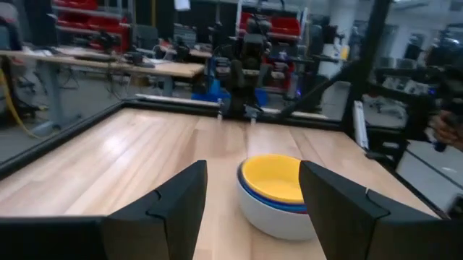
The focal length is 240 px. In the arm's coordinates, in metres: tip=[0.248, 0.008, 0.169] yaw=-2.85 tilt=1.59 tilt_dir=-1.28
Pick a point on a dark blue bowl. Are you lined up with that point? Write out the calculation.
Dark blue bowl: at (291, 208)
Spot straight below the gripper: below the picture
Offset right in the picture ≈ 0.076 m
Offset up in the picture ≈ 0.145 m
Picture right, in the arm's axes = (cos(yaw), sin(yaw)) = (cos(-2.85), sin(-2.85)) = (-0.958, -0.287)
Picture up, in the arm's axes = (-sin(yaw), cos(yaw)) = (0.287, -0.958)
Move = offset right × picture right + offset up × picture up = 0.076 × (-0.958, -0.287) + 0.145 × (0.287, -0.958) = (-0.031, -0.161) m
Target = tip + move = (0.248, 0.008) + (-0.031, -0.161) = (0.217, -0.153) m
Distance to move = √((-0.031)² + (-0.161)²) = 0.164 m
Lined up (within 0.02 m)? 0.164 ≥ 0.02, so no
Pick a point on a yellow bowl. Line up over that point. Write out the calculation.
Yellow bowl: at (270, 170)
Spot straight below the gripper: below the picture
Offset right in the picture ≈ 0.065 m
Offset up in the picture ≈ 0.247 m
Picture right, in the arm's axes = (cos(yaw), sin(yaw)) = (cos(-2.85), sin(-2.85)) = (-0.958, -0.287)
Picture up, in the arm's axes = (-sin(yaw), cos(yaw)) = (0.287, -0.958)
Move = offset right × picture right + offset up × picture up = 0.065 × (-0.958, -0.287) + 0.247 × (0.287, -0.958) = (0.009, -0.255) m
Target = tip + move = (0.248, 0.008) + (0.009, -0.255) = (0.257, -0.247) m
Distance to move = √(0.009² + (-0.255)²) = 0.255 m
Lined up before the move (within 0.02 m)? 0.255 ≥ 0.02, so no
